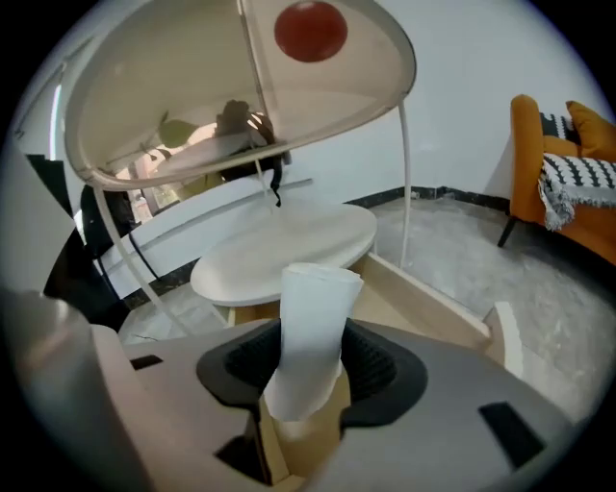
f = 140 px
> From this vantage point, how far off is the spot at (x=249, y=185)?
I'd say 25.6 inches.
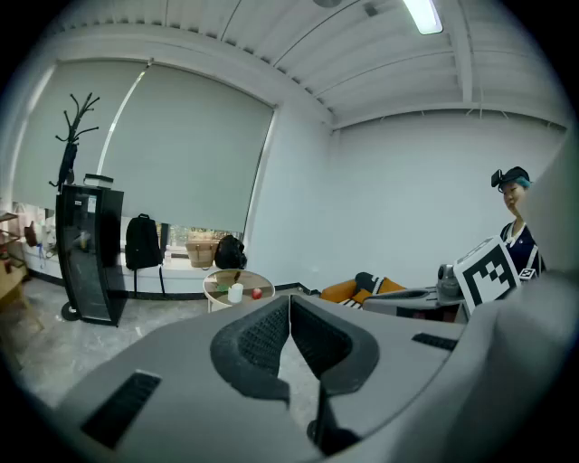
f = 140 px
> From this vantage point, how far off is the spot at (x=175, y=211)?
I'd say 47.3 inches.
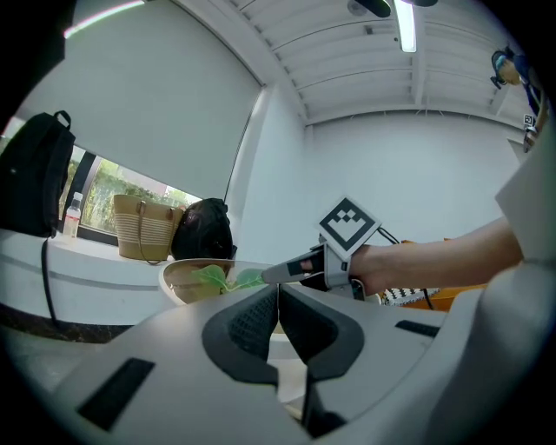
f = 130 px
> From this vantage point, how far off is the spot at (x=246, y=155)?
I'd say 41.8 inches.
